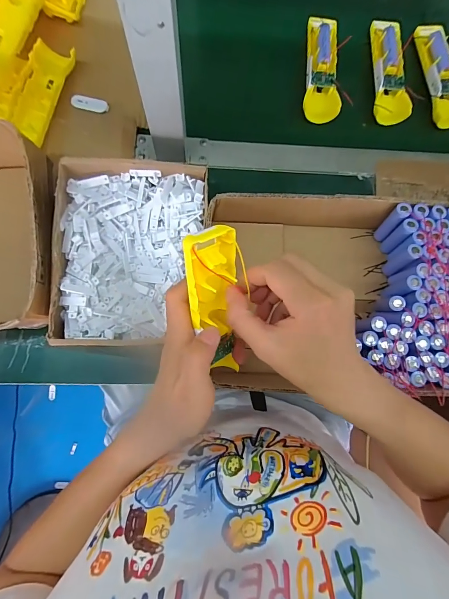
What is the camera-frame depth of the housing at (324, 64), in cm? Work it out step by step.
Opposite edges: (322, 18), (321, 124)
Actual size across the view ≈ 15.5 cm
Size in the image = √((322 − 321)² + (124 − 18)²) = 106 px
Focal length ≈ 310 px
Depth = focal length × actual size ÷ size in the image = 310 × 15.5 ÷ 106 = 45.3 cm
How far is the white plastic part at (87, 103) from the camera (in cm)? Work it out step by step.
Opposite edges: (70, 100), (109, 109)
Actual size across the view ≈ 5.5 cm
Size in the image = √((109 − 70)² + (109 − 100)²) = 40 px
Depth = focal length × actual size ÷ size in the image = 310 × 5.5 ÷ 40 = 42.6 cm
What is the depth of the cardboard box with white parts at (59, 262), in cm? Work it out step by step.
Opposite edges: (125, 158), (125, 346)
Actual size across the view ≈ 22.8 cm
Size in the image = 346 − 158 = 188 px
Depth = focal length × actual size ÷ size in the image = 310 × 22.8 ÷ 188 = 37.6 cm
